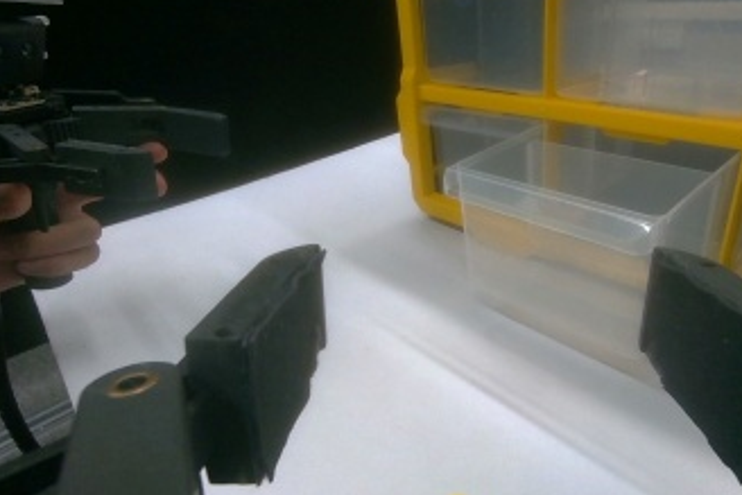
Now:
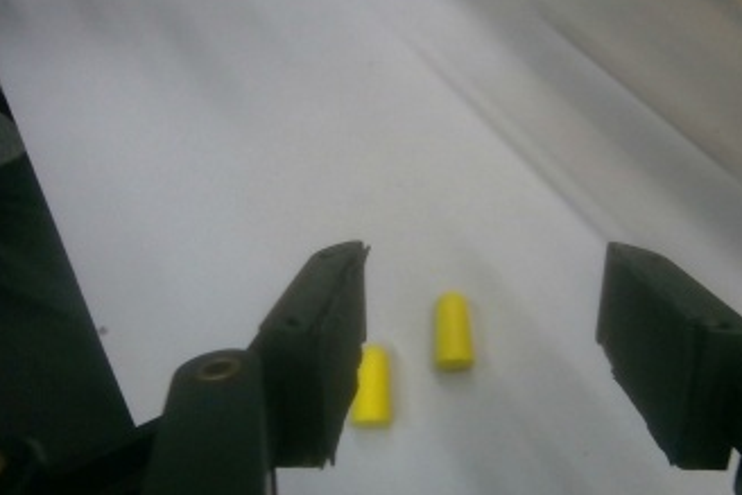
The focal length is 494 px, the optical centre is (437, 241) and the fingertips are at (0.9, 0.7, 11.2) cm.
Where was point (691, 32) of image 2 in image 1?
[586, 297]
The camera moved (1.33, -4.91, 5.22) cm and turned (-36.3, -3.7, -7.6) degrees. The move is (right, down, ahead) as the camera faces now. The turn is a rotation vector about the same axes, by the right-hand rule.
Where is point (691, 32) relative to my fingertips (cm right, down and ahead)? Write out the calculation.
In image 1: (586, 297)
Lens distortion: small
Without the rotation = (586, 297) rotated by (36.3, 3.7, 7.6) degrees = (658, -17)
Parallax in y = -17 - 32 = -49 px
Pixels from centre = -17 - 241 = -258 px
Depth = (focal length * move down - pixels from centre * move ahead) / parallax = (494 * (-4.91) - (-258) * 5.22) / (-49) = (-2425.54 - (-1346.76)) / (-49) = -1078.78 / (-49) = 22.0 cm
Right of the camera = (x - centre x) * depth / focal length = (691 - 437) * 22.0 / 494 = 11.3 cm
Down from the camera = (y - centre y) * depth / focal length = (32 - 241) * 22.0 / 494 = -9.3 cm
Offset = (right, down, depth) - fingertips = (11.3, -9.3, 22.0) - (0.9, 0.7, 11.2) = (10.4, -10.0, 10.8) cm
Between the fingers? no
